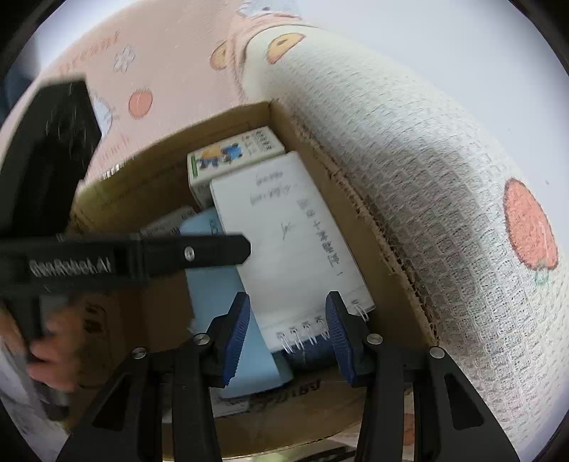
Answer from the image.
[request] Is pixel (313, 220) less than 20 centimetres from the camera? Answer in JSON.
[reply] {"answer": true}
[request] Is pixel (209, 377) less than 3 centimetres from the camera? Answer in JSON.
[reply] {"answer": false}
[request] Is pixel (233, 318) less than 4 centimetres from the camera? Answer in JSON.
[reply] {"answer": false}
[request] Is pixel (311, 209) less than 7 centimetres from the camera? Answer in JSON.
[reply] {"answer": false}
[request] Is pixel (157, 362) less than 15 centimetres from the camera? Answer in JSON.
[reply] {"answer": true}
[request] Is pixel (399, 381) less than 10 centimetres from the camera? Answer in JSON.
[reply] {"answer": true}
